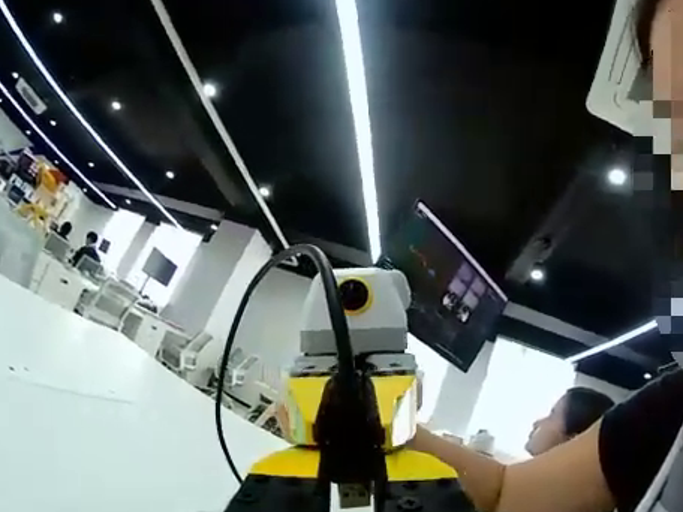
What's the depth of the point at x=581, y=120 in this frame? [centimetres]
161.1 cm
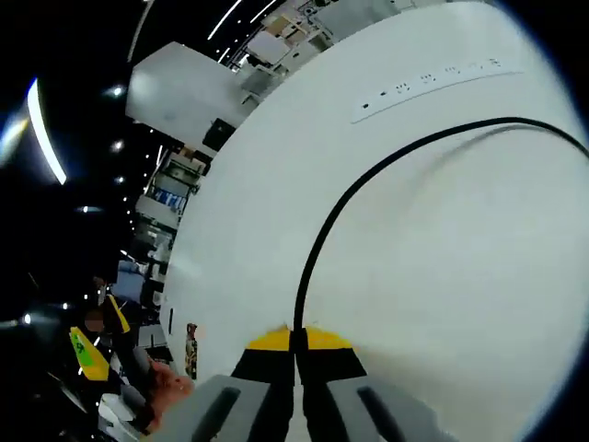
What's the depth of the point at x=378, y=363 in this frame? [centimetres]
10.4 cm
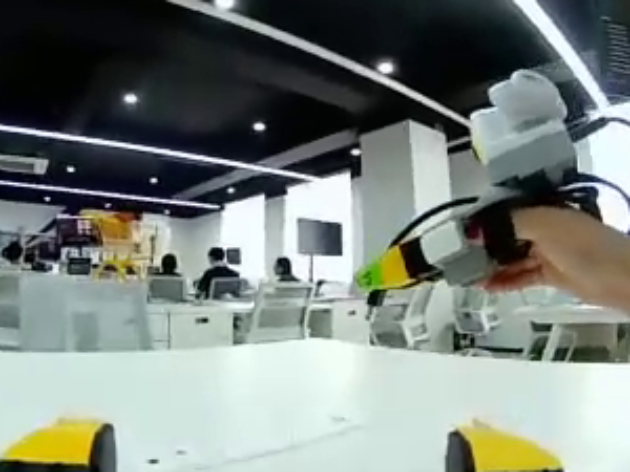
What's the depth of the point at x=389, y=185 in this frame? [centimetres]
469.8 cm
